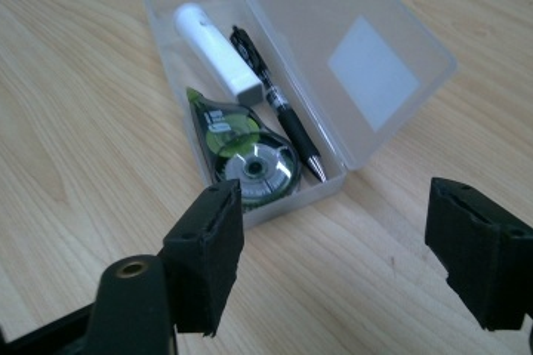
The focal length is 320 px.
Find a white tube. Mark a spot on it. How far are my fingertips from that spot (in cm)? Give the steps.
Where the fingertips would meet: pixel (332, 202), depth: about 11.2 cm
White tube: pixel (210, 49), depth: about 20.9 cm
Forward = object depth - fingertip depth = 20.9 - 11.2 = 9.7 cm
Right of the fingertips: about -7.2 cm
Down from the fingertips: about -9.3 cm
Total distance = sqrt(forward^2 + right^2 + down^2) = sqrt(9.7^2 + (-7.2)^2 + (-9.3)^2) = 15.2 cm
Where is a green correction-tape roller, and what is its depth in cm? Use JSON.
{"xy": [247, 153], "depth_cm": 18.0}
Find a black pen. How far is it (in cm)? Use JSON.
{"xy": [280, 111], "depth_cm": 20.1}
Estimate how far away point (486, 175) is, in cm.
19.3
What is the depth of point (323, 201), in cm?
18.4
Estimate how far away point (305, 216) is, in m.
0.179
